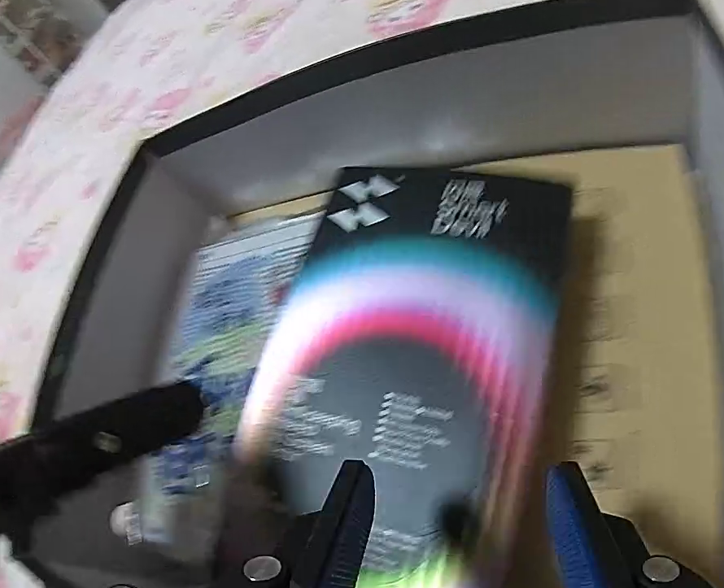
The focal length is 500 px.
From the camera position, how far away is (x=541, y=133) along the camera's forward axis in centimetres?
21.5

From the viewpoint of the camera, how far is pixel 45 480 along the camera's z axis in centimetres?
9.3

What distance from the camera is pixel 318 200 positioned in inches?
11.17

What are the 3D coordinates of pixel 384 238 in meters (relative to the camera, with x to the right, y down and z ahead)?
(0.008, -0.021, 0.192)

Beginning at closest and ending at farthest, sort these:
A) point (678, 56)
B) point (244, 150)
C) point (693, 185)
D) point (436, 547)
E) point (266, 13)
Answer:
point (436, 547) < point (678, 56) < point (693, 185) < point (244, 150) < point (266, 13)

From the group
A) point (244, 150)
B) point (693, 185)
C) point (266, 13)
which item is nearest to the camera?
point (693, 185)

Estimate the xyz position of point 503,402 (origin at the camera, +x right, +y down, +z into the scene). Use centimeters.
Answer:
(4.3, 3.3, 14.8)

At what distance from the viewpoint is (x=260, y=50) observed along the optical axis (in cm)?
47.6

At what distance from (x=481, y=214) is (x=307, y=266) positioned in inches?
2.79

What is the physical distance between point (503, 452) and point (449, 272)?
0.066 meters

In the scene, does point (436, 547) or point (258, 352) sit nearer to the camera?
point (436, 547)

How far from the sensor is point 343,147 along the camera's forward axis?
0.252 metres

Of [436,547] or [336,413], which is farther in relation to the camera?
[336,413]

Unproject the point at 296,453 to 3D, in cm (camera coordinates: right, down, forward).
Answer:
(-2.4, 5.5, 17.0)

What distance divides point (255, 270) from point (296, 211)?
47 mm

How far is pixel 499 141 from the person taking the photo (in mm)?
226

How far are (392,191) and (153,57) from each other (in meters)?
0.680

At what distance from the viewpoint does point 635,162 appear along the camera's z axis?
0.198 m

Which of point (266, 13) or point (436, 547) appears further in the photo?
point (266, 13)

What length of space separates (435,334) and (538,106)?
115 mm

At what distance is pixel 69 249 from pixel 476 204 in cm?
48.7

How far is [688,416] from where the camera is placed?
14.3 centimetres

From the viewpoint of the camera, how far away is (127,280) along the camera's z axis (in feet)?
0.863
